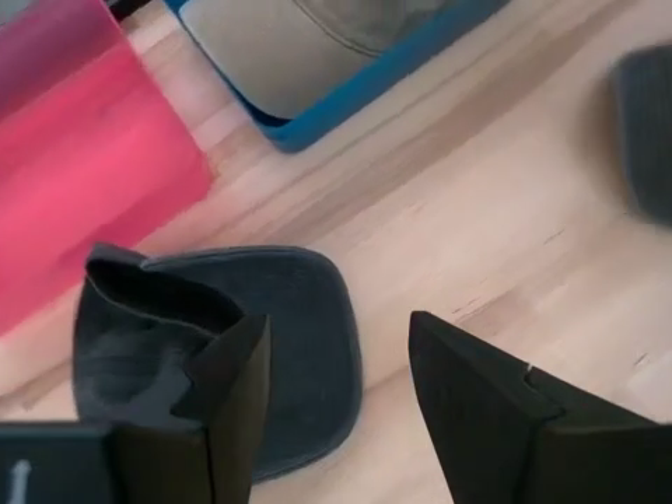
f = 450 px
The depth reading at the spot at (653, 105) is 33.2 centimeters.
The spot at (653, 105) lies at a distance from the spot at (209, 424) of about 38.2 centimeters.
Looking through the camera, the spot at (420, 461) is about 32.8 centimeters away.
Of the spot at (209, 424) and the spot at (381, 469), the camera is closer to the spot at (209, 424).
